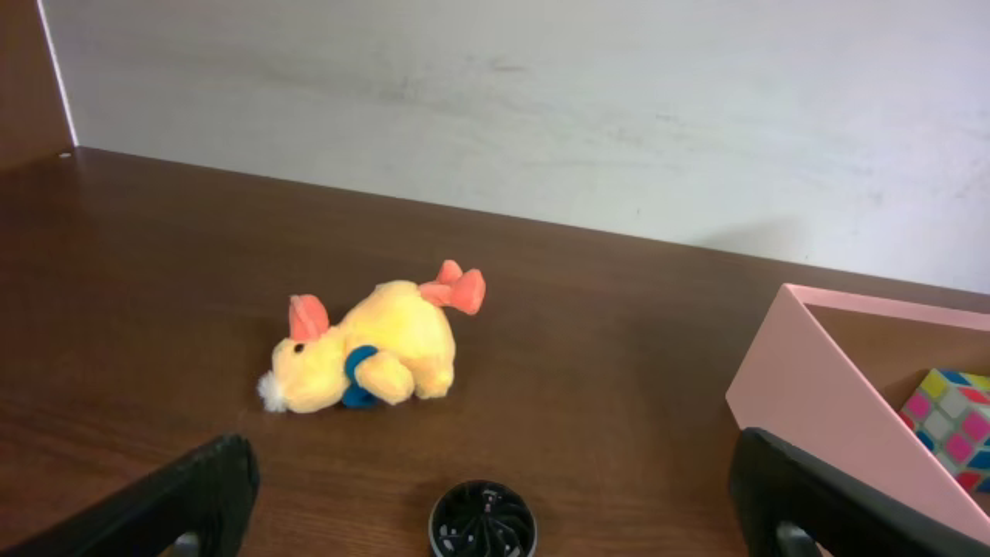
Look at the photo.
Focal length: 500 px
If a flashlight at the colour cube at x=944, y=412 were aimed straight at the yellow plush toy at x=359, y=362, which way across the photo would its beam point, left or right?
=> left
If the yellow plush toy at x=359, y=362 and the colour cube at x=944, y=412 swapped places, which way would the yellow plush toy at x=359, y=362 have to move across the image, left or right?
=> right
